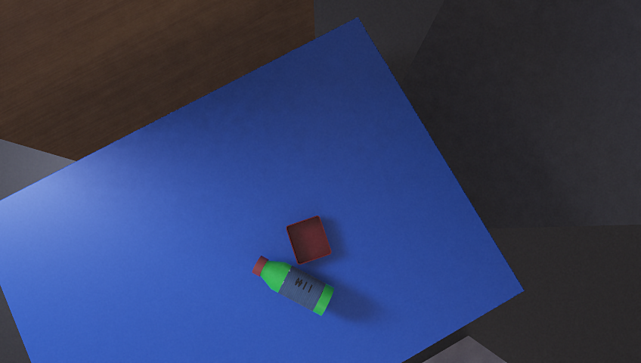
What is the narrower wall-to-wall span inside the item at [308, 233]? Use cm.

5.5

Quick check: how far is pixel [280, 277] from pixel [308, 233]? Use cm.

8.9

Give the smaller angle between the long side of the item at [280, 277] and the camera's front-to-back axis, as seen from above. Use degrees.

60

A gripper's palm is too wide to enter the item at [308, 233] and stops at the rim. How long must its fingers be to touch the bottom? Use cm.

1.3

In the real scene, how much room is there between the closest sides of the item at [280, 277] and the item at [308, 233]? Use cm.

0.6

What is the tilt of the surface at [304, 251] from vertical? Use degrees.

90

